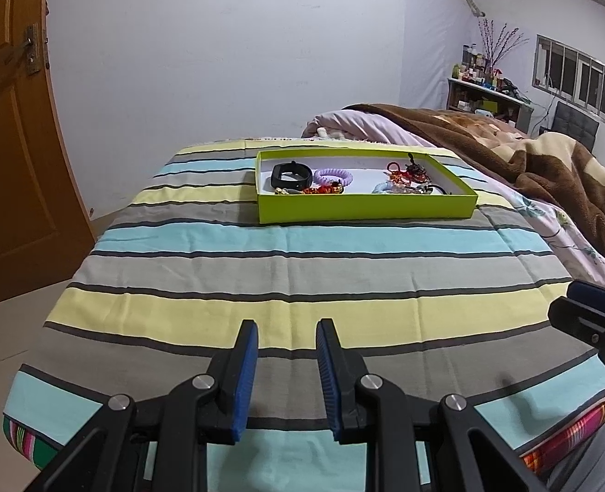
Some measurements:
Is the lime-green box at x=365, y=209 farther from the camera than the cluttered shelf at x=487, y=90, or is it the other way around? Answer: the cluttered shelf
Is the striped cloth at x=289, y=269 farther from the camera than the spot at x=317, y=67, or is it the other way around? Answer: the spot at x=317, y=67
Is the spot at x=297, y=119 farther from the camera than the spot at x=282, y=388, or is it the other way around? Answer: the spot at x=297, y=119
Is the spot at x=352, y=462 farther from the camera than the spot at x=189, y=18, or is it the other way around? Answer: the spot at x=189, y=18
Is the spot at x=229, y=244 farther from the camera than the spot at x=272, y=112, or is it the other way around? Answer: the spot at x=272, y=112
